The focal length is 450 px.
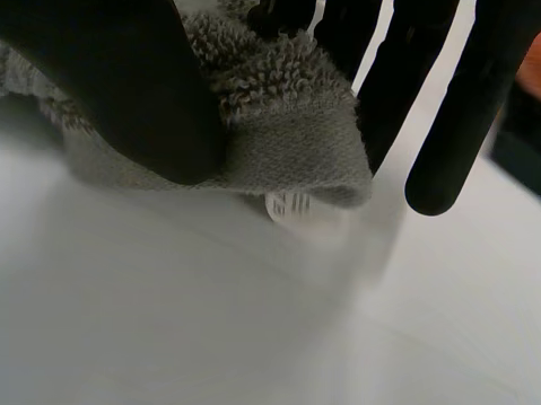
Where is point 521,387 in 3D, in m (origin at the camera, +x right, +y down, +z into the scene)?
(0.091, 0.068, 0.157)

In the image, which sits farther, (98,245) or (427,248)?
(427,248)

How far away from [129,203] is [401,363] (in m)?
0.101

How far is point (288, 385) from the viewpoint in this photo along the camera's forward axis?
0.128 meters

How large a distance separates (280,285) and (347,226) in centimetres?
3.7

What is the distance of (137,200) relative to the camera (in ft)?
0.455

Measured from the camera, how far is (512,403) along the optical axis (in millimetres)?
152

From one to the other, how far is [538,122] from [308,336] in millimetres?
173

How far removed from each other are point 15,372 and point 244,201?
80 millimetres

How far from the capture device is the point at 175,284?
13.3 centimetres

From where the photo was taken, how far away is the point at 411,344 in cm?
15.0

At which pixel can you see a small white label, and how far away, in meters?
(293, 204), 0.155 meters

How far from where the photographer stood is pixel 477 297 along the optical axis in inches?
6.77

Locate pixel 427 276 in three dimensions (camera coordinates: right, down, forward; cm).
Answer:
(6.0, 2.9, 16.8)

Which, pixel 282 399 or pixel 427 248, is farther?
pixel 427 248

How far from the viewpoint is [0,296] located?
0.116 metres

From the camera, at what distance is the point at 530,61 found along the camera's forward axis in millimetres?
200
